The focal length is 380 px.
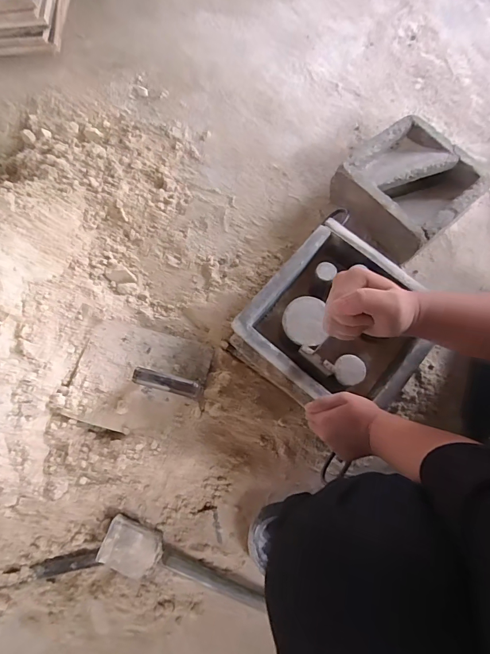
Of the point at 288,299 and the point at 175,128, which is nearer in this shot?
the point at 288,299

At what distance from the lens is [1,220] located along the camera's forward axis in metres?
0.576

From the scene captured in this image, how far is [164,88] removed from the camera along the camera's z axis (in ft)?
2.589

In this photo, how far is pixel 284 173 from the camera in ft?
2.472

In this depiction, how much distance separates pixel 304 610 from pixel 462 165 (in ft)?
2.349

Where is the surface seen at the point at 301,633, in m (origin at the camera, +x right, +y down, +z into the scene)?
(0.040, 0.214, 0.269)

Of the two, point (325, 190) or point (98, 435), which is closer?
point (98, 435)

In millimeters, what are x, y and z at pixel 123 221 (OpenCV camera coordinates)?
(-228, -199, 709)

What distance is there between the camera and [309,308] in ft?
1.806

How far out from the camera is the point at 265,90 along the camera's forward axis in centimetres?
79.2

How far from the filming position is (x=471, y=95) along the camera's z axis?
79.8cm

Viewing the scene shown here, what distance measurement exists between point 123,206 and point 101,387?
1.089ft

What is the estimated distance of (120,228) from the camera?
71.1 cm

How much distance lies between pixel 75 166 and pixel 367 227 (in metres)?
0.558

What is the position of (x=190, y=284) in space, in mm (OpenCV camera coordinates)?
(-100, -78, 690)

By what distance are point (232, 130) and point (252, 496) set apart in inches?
26.92

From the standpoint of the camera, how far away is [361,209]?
2.201ft

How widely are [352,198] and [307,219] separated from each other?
0.097 metres

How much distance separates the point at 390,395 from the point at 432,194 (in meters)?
0.410

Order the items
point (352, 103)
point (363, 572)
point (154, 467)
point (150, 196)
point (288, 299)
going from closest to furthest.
1. point (363, 572)
2. point (154, 467)
3. point (288, 299)
4. point (150, 196)
5. point (352, 103)

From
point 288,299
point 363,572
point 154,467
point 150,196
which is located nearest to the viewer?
point 363,572

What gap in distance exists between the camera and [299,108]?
789mm

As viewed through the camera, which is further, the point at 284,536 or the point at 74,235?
the point at 74,235
